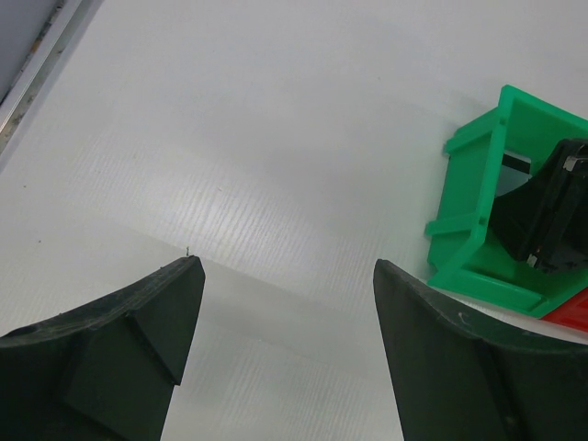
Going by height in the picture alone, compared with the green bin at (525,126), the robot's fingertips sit lower.
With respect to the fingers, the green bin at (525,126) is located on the right.
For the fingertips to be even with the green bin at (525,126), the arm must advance 20.0 cm.
